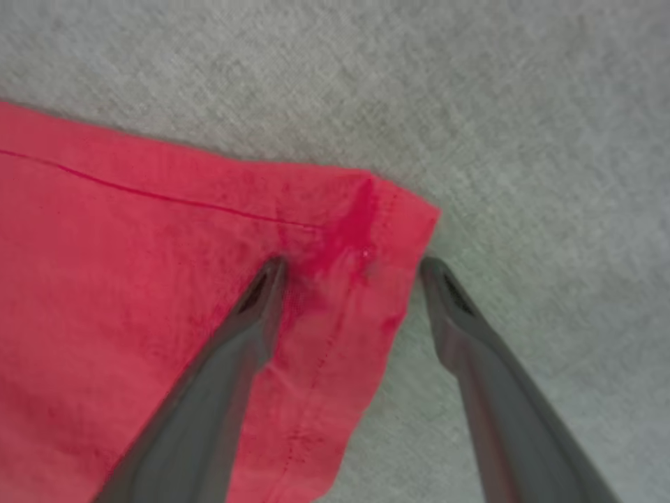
How much distance separates the camera from the surface at (95, 426)? 12.4 centimetres
How far is the surface at (548, 471) from where the picture was taken? 5.4 centimetres
Give me the range from the camera to the surface at (623, 324). 11.0 centimetres
Compute the depth of the surface at (646, 74) in camera coordinates. 8.1 centimetres
the surface at (252, 312) further from lens than the surface at (337, 348)
(Y/N) N
What is the distance between the camera and the surface at (163, 249)? 9.9 centimetres
What is the direct line distance between the surface at (623, 324) and the surface at (337, 348)? 9.7 centimetres
